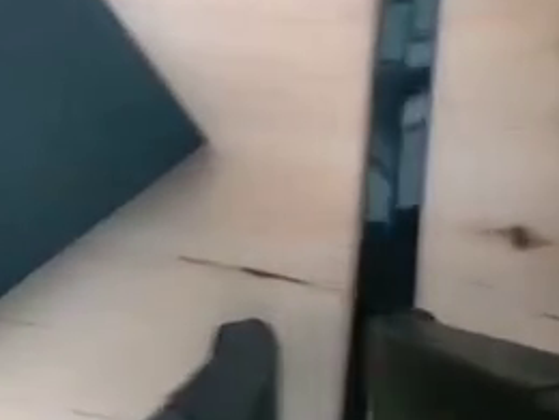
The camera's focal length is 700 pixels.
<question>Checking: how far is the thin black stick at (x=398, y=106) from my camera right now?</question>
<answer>9.7 centimetres</answer>
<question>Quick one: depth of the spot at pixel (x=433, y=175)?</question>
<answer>9.8 centimetres</answer>
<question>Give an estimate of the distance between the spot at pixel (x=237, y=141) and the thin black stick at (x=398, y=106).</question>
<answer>2.3 centimetres</answer>
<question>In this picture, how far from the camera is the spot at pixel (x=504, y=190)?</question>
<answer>9.8 centimetres</answer>
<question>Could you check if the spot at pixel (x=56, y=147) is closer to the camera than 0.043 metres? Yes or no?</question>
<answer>no</answer>
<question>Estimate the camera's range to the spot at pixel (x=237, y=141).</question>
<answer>9.4 centimetres</answer>
